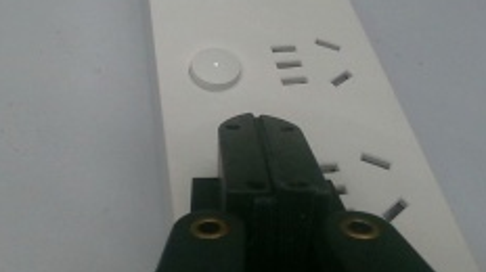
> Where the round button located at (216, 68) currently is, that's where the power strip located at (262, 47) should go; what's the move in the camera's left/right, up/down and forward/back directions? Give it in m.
0.014 left, 0.008 down, 0.009 back
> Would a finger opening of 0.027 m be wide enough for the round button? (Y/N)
Y
